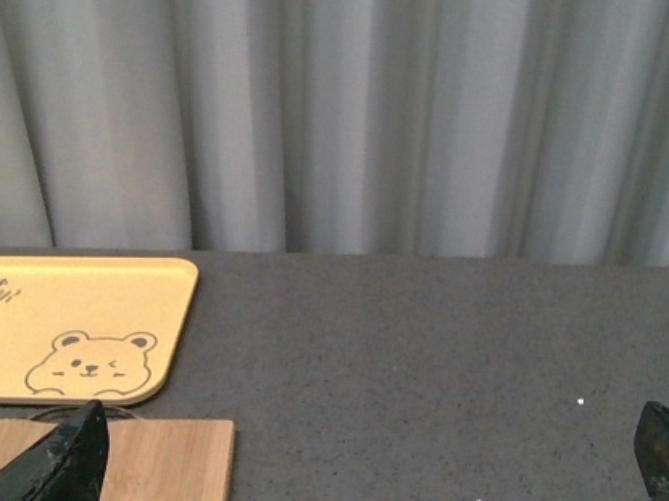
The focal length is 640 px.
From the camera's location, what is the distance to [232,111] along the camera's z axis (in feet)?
2.211

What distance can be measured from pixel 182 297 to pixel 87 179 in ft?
0.598

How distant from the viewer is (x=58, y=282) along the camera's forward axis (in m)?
0.668

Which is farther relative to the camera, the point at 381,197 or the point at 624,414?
the point at 381,197

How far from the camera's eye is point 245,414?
1.644 ft

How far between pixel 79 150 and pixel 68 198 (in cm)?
6.8

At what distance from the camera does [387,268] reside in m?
0.717

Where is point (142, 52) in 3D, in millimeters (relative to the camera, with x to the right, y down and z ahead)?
(-190, -197, 634)

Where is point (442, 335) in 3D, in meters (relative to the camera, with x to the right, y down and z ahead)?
(0.100, 0.080, 0.602)

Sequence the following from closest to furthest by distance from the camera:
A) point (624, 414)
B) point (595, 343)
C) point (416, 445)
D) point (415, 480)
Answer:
point (415, 480)
point (416, 445)
point (624, 414)
point (595, 343)

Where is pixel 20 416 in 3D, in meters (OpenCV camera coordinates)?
(-0.248, 0.131, 0.490)

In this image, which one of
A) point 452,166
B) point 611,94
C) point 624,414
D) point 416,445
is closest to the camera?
point 416,445

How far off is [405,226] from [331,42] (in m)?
0.235

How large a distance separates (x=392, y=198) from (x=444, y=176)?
0.064 meters

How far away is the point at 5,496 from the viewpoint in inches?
2.88

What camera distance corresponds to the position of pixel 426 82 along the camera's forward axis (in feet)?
2.306

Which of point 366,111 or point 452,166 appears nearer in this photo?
point 366,111

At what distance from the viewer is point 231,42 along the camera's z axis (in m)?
0.639

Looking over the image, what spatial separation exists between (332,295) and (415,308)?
0.085 meters

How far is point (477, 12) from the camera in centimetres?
63.7

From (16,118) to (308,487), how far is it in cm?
49.5

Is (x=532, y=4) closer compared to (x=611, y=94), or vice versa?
(x=532, y=4)

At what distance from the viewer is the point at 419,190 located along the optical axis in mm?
760
